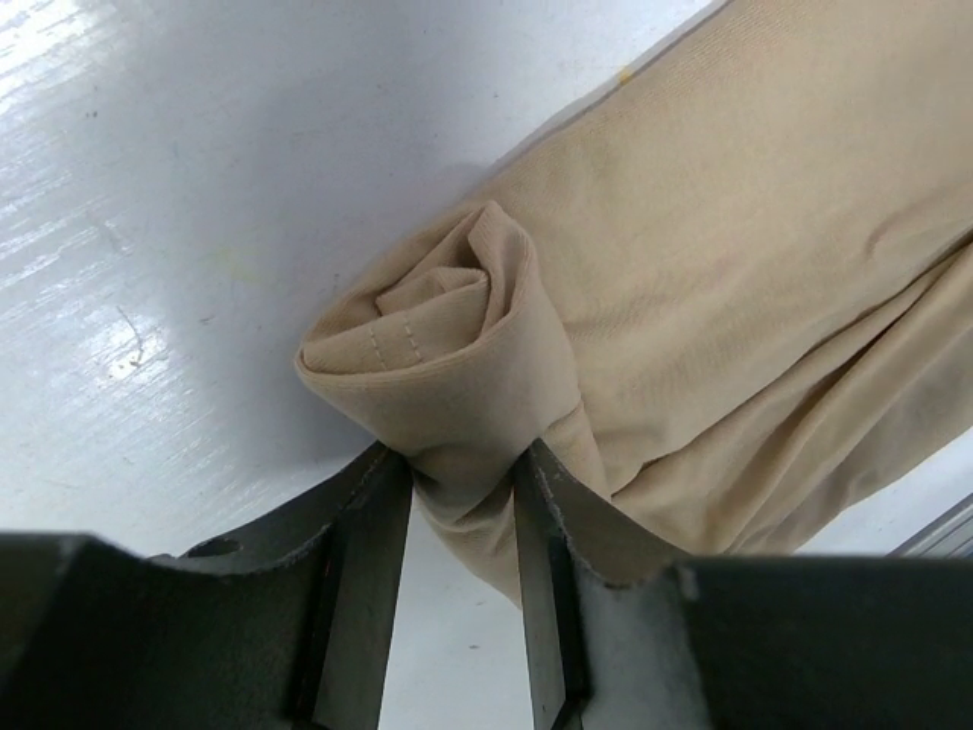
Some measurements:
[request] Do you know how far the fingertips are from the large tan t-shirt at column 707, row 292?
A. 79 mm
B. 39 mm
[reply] A
